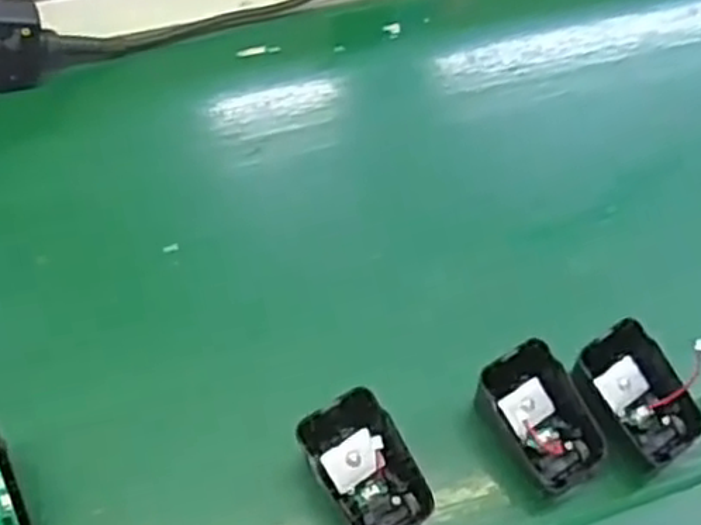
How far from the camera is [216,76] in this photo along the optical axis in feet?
1.986

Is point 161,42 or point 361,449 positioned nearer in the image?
point 361,449

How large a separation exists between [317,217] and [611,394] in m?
0.216

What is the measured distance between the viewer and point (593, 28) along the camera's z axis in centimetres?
65.0

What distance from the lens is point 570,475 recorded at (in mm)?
449

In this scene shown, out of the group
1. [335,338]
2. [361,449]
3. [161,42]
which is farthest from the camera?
[161,42]

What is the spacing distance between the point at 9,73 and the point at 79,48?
5.0 cm

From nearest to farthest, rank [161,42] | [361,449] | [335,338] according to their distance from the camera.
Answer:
[361,449] < [335,338] < [161,42]

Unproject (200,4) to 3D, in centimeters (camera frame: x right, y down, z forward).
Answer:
(-10.7, -18.5, 63.2)

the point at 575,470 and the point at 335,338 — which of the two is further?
the point at 335,338

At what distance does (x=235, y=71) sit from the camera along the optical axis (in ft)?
1.995

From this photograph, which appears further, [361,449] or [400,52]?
[400,52]

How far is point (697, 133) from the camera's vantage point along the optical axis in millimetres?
611

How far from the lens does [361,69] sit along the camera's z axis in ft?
2.009

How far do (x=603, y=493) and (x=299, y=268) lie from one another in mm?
228

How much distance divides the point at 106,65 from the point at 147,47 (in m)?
0.031

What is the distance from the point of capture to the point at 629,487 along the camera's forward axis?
452mm

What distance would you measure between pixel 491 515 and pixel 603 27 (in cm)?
38.4

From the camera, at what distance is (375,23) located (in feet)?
2.099

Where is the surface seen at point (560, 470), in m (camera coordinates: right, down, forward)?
(0.106, 0.105, 0.449)

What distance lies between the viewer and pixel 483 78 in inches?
24.24

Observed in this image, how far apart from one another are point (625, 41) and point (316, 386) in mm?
344

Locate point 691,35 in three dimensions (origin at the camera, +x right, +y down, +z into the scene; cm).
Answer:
(25.8, -17.1, 65.9)
